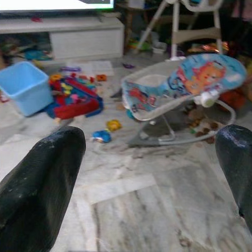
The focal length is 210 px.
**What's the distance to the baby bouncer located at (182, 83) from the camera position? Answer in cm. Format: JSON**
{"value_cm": 121.5}

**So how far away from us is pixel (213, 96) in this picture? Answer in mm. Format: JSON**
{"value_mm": 959}

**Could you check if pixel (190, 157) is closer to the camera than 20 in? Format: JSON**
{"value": false}

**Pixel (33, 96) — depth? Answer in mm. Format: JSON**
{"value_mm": 1169}

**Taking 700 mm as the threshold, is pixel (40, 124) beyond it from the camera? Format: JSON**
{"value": true}

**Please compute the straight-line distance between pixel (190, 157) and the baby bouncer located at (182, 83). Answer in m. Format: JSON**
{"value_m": 0.425}

